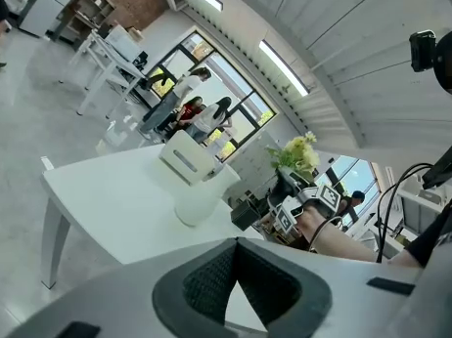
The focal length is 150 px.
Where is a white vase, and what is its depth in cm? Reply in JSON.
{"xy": [199, 200], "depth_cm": 39.0}
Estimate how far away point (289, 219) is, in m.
0.313
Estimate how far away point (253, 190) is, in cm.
382.4
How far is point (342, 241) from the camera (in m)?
0.279
